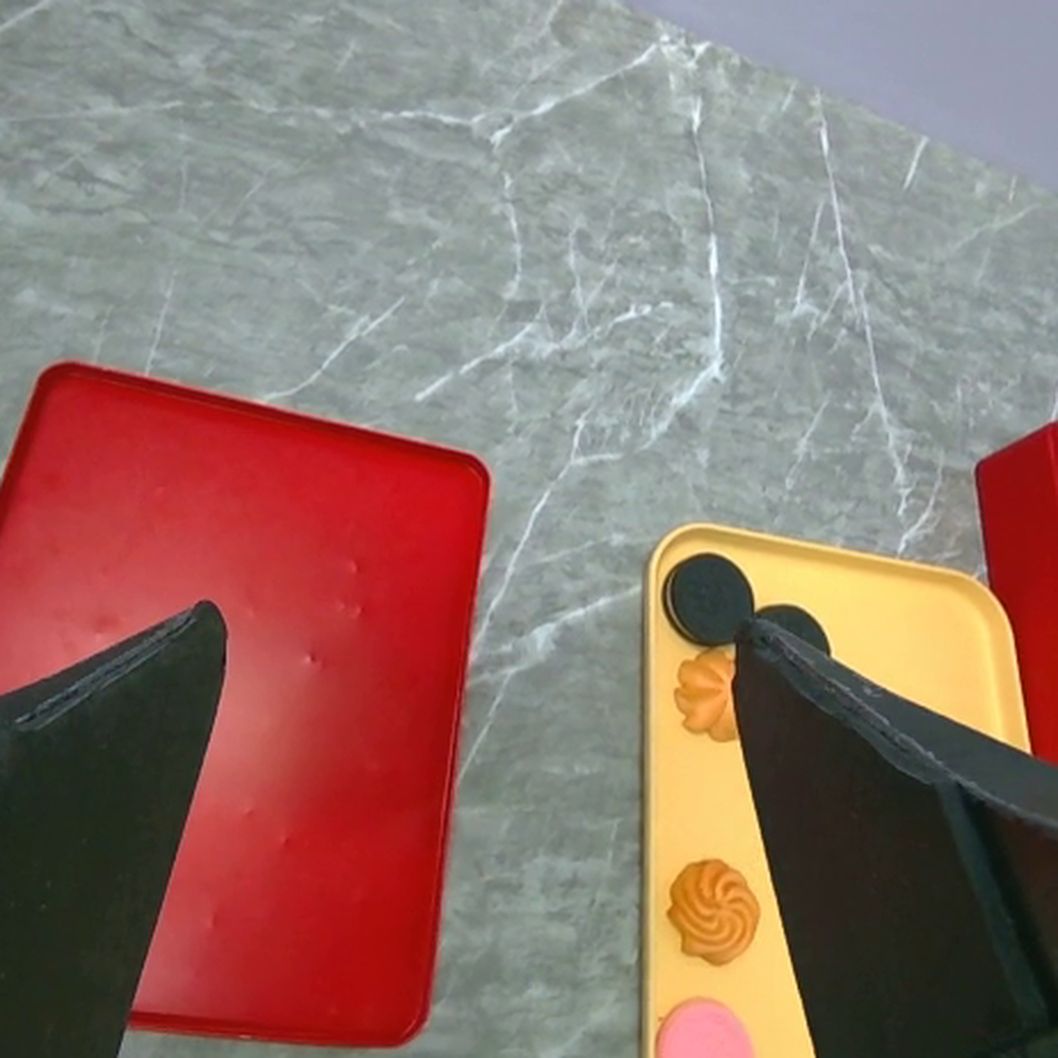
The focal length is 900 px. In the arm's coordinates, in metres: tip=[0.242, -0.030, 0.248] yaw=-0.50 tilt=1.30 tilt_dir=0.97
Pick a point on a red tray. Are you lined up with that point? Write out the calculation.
Red tray: pixel (151, 499)
Spot straight below the gripper: (299, 788)
Gap right in the picture ≈ -0.075 m
Gap up in the picture ≈ 0.114 m
Picture right, in the arm's axes = (cos(yaw), sin(yaw)) = (cos(-0.50), sin(-0.50)) = (0.878, -0.479)
Picture up, in the arm's axes = (-sin(yaw), cos(yaw)) = (0.479, 0.878)
Move = gap right · picture right + gap up · picture up = -0.075 · (0.878, -0.479) + 0.114 · (0.479, 0.878) = (-0.011, 0.136) m
Target = tip + move = (0.242, -0.030) + (-0.011, 0.136) = (0.231, 0.106) m
Length of the move = √((-0.011)² + 0.136²) = 0.136 m
Lined up (within 0.02 m)? 0.136 ≥ 0.02, so no
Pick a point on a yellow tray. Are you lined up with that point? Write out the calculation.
Yellow tray: pixel (922, 631)
Spot straight below the gripper: (299, 788)
Gap right in the picture ≈ 0.318 m
Gap up in the picture ≈ 0.097 m
Picture right, in the arm's axes = (cos(yaw), sin(yaw)) = (cos(-0.50), sin(-0.50)) = (0.878, -0.479)
Picture up, in the arm's axes = (-sin(yaw), cos(yaw)) = (0.479, 0.878)
Move = gap right · picture right + gap up · picture up = 0.318 · (0.878, -0.479) + 0.097 · (0.479, 0.878) = (0.326, -0.067) m
Target = tip + move = (0.242, -0.030) + (0.326, -0.067) = (0.568, -0.097) m
Length of the move = √(0.326² + (-0.067)²) = 0.333 m
Lined up (within 0.02 m)? 0.333 ≥ 0.02, so no
